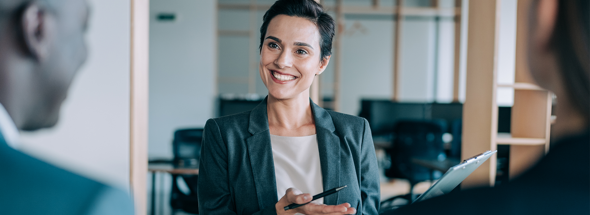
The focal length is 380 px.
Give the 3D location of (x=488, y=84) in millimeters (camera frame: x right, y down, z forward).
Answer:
(1472, -174, 2883)

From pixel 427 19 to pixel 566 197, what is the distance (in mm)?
7306

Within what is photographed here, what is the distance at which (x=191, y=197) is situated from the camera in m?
3.52

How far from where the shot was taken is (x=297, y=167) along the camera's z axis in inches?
50.2

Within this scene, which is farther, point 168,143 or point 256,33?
point 256,33

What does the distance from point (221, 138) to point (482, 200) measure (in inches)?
38.2

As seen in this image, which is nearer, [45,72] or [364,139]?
[364,139]

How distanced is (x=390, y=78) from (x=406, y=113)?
1.51 metres

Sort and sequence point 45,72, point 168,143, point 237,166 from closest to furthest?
point 237,166, point 45,72, point 168,143

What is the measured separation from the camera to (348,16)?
6988 mm

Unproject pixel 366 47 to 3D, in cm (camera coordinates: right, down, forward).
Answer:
(135, -113, 714)

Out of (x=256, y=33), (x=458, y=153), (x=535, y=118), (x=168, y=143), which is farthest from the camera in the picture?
(x=256, y=33)

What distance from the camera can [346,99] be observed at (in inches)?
284

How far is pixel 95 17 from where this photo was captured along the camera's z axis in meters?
2.17

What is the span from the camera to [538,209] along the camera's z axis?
1.22 feet

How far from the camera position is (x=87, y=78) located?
85.0 inches

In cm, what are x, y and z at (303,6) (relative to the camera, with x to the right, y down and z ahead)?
(3, -33, 125)

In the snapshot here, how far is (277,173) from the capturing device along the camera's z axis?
126cm

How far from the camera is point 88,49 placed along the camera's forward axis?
216 centimetres

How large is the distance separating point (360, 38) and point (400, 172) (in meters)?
3.21

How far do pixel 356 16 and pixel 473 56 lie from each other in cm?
426

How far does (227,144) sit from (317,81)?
1671 mm

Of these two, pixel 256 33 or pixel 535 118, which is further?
pixel 256 33
